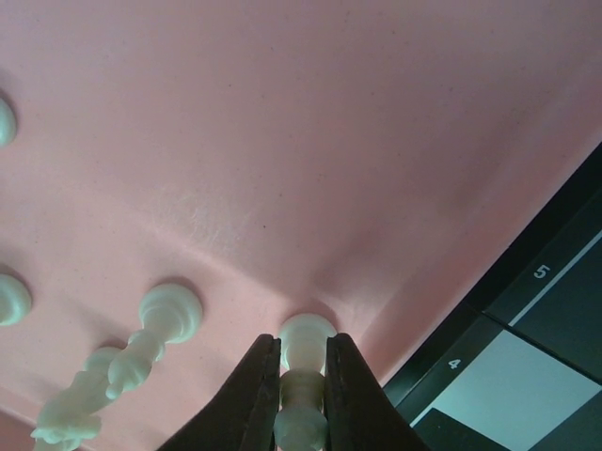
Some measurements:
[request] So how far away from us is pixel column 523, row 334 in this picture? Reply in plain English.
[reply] The depth of pixel column 523, row 334 is 9.5 cm.
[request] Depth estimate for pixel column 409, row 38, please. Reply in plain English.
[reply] By my estimate, pixel column 409, row 38 is 8.5 cm from the camera.
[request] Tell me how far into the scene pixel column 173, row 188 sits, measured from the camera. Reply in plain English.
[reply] The estimated depth of pixel column 173, row 188 from the camera is 10.4 cm.
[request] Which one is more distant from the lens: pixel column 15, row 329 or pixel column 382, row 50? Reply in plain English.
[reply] Of the two, pixel column 15, row 329 and pixel column 382, row 50, the farther is pixel column 15, row 329.
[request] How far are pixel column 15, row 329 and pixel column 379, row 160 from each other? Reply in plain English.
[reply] The actual distance between pixel column 15, row 329 and pixel column 379, row 160 is close to 13.6 cm.
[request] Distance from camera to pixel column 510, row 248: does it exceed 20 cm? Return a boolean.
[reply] False
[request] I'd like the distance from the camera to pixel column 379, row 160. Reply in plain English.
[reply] In this image, the depth of pixel column 379, row 160 is roughly 9.5 cm.
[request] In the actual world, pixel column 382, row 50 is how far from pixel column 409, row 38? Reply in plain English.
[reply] Pixel column 382, row 50 and pixel column 409, row 38 are 0.7 cm apart.
